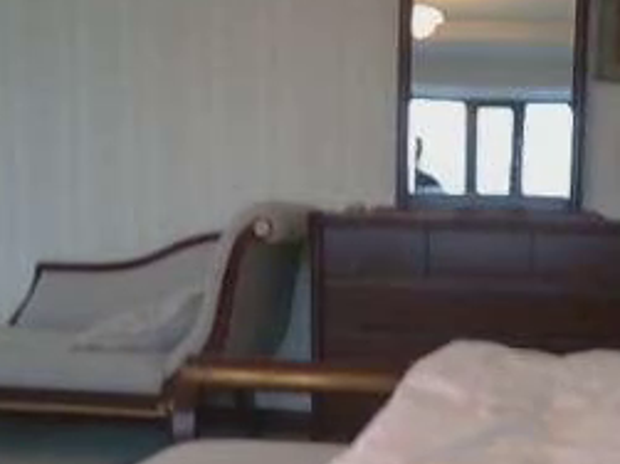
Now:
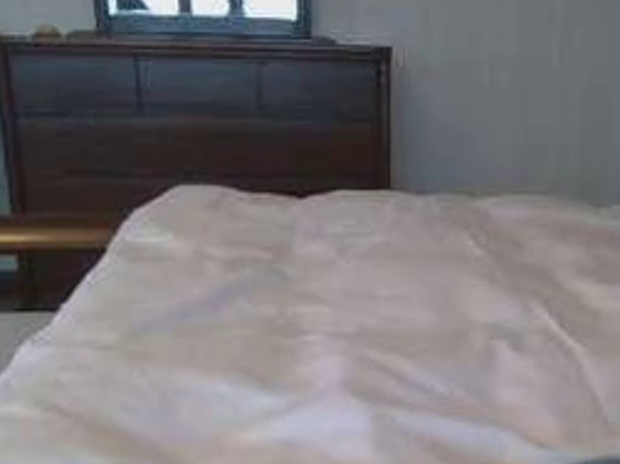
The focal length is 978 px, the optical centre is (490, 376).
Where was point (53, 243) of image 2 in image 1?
[348, 386]
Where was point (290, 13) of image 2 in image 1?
[564, 190]
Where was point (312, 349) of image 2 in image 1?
out of view
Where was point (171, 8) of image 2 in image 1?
[459, 185]
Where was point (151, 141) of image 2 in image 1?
[434, 302]
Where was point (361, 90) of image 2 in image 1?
out of view
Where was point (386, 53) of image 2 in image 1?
out of view
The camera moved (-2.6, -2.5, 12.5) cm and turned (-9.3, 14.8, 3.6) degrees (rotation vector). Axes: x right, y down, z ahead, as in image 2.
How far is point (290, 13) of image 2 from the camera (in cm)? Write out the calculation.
In image 1: (564, 190)
Lens distortion: small
Corrected for the turn = (564, 190) rotated by (9.3, -14.8, -3.6) degrees = (288, 17)
Disparity in y = 17 − 13 = 4 px, too small to triangulate
Depth ≈ 330.5 cm
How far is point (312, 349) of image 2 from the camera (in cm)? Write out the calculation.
In image 1: out of view, so can't triangulate
Depth ≈ 77.7 cm
